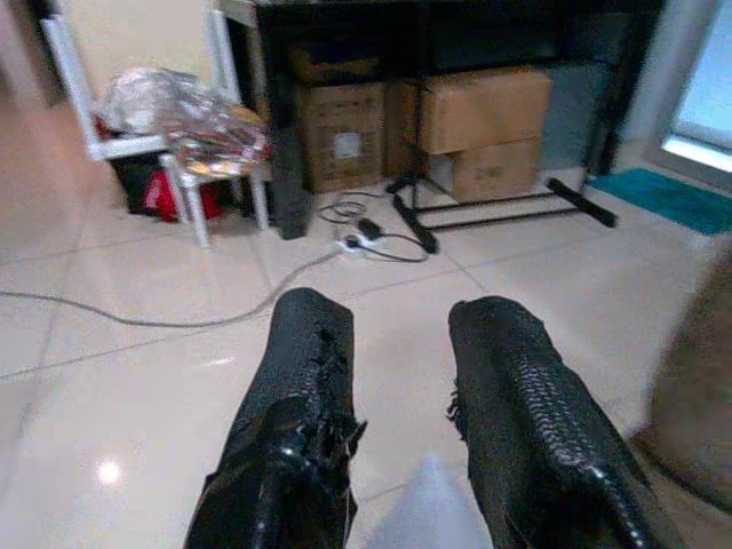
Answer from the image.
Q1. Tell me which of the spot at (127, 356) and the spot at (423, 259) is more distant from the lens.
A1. the spot at (423, 259)

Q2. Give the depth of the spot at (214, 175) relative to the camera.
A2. approx. 1.30 meters

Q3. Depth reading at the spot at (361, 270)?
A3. approx. 1.33 meters

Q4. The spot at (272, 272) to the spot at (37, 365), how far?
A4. approx. 0.59 meters

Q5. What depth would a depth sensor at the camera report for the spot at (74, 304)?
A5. approx. 1.23 meters

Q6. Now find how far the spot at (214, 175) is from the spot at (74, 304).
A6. approx. 0.50 meters

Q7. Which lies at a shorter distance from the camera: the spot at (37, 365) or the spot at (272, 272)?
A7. the spot at (37, 365)

